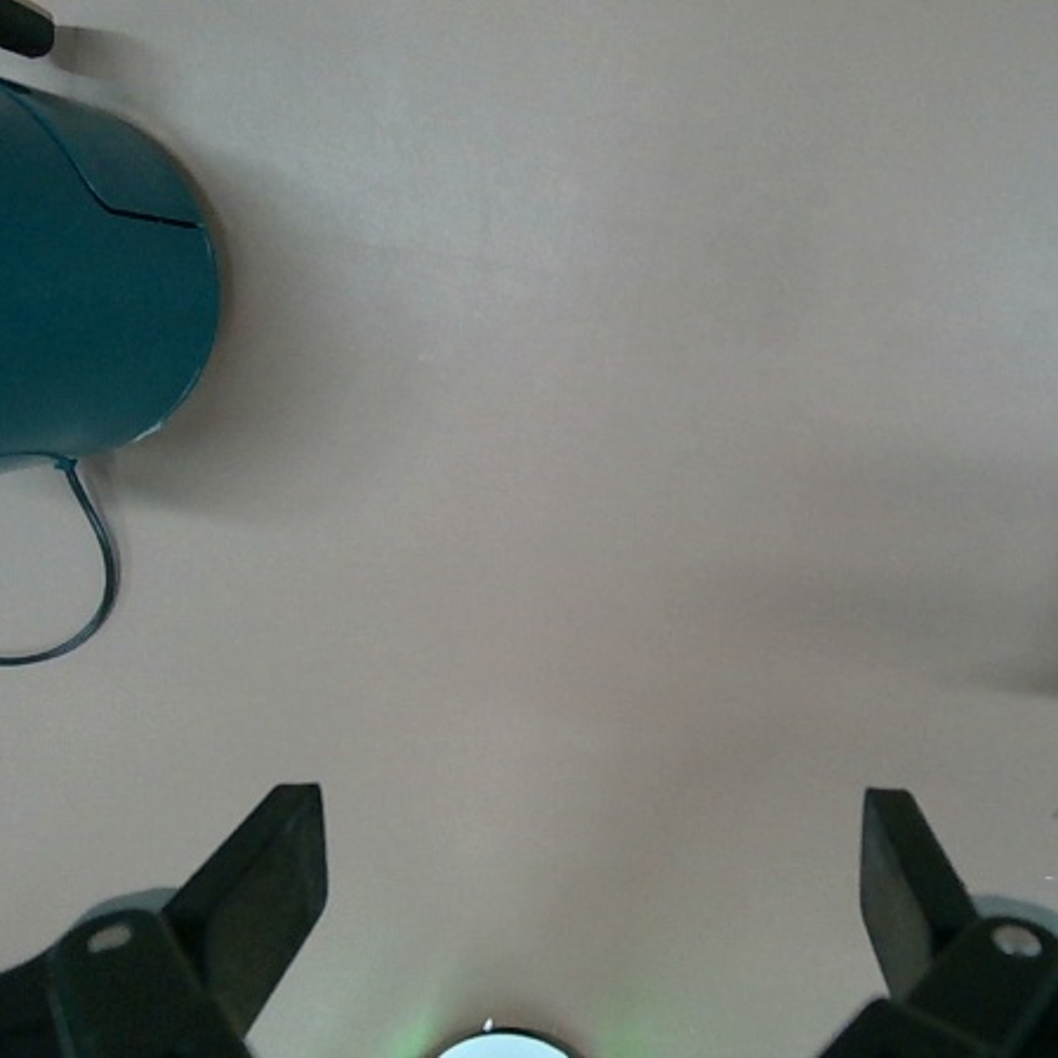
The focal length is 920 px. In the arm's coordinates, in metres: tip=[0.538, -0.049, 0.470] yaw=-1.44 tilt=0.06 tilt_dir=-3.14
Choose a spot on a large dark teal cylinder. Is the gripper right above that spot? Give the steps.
Large dark teal cylinder: at (55, 281)
Where the gripper would land: (641, 489)
Offset right in the picture: about -0.278 m
Offset up in the picture: about 0.132 m
Picture right, in the arm's axes = (cos(yaw), sin(yaw)) = (cos(-1.44), sin(-1.44)) = (0.130, -0.991)
Picture up, in the arm's axes = (-sin(yaw), cos(yaw)) = (0.991, 0.130)
Move = offset right * picture right + offset up * picture up = -0.278 * (0.130, -0.991) + 0.132 * (0.991, 0.130) = (0.095, 0.293) m
Goal = tip + move = (0.538, -0.049) + (0.095, 0.293) = (0.633, 0.244) m
Distance to move = sqrt(0.095^2 + 0.293^2) = 0.308 m
Lined up (within 0.02 m)? 0.308 >= 0.02, so no
